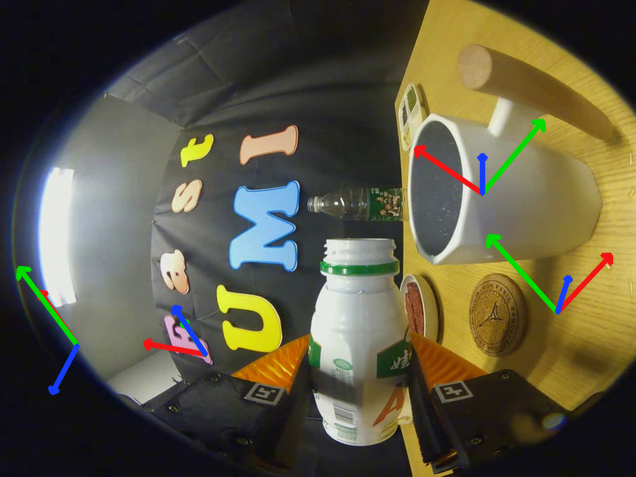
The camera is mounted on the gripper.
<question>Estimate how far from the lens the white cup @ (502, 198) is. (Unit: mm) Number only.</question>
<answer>45</answer>
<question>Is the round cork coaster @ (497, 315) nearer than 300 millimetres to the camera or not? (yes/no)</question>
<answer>Yes.</answer>
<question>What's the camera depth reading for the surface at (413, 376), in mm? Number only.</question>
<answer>79</answer>
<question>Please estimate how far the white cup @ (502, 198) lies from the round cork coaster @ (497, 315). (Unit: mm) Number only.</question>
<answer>163</answer>
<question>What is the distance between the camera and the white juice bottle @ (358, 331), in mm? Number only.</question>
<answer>89</answer>
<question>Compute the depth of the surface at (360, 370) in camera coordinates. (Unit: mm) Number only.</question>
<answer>83</answer>
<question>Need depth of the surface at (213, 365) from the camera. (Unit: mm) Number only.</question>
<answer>811</answer>
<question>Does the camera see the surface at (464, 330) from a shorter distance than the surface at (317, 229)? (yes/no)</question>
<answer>Yes.</answer>
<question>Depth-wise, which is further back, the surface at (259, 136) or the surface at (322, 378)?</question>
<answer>surface at (259, 136)</answer>
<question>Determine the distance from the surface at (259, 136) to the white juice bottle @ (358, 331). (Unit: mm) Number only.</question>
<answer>916</answer>
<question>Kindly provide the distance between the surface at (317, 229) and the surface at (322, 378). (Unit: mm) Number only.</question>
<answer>642</answer>
